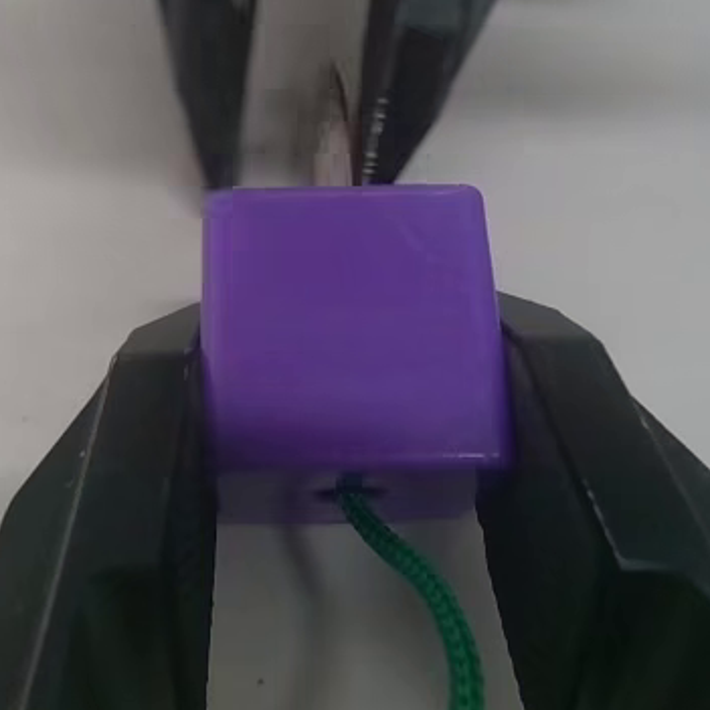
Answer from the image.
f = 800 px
What's the grasp width for the purple block?

Approx. 2.8 centimetres

